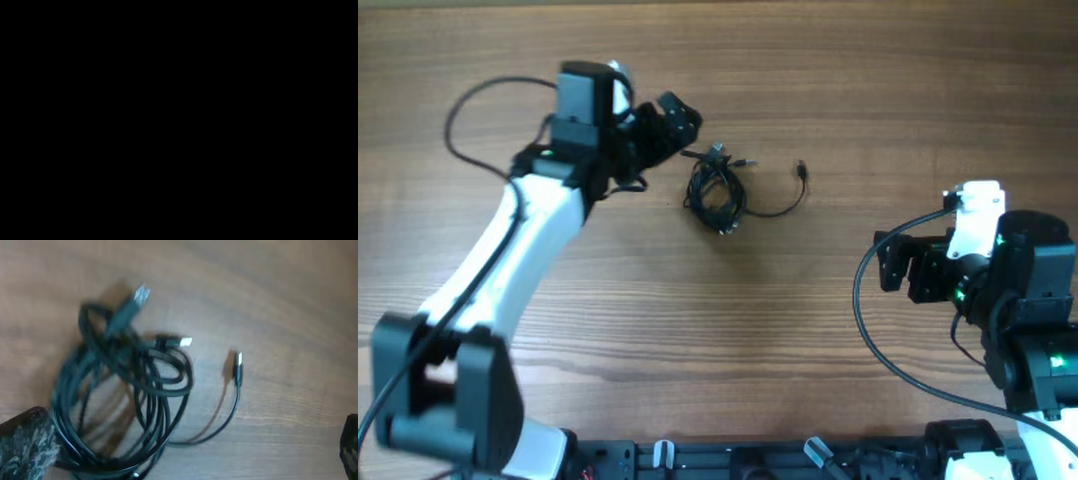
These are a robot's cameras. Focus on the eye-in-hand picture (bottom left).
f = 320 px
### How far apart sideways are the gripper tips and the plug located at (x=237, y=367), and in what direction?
right: 38 mm

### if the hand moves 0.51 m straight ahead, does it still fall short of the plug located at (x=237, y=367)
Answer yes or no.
no

